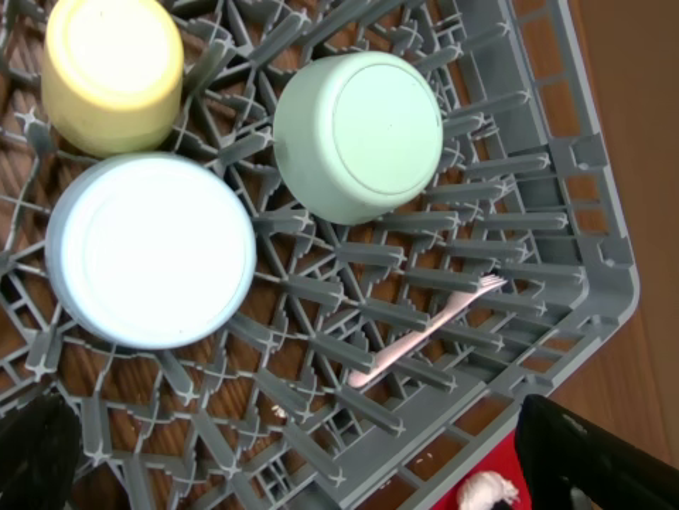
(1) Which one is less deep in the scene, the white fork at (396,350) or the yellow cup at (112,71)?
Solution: the yellow cup
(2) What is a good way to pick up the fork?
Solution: Grip the handle, lift gently between the prongs
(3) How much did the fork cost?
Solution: Can't tell from the photo
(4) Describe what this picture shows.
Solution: A grey plastic dish rack on a brown wood-look surface holds upside-down yellow, pale green and pale blue dishes and a pale pink fork, with dark gripper fingers at the lower edges.
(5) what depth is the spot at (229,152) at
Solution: around 30 cm
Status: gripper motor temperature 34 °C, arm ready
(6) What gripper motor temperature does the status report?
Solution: 34 °C
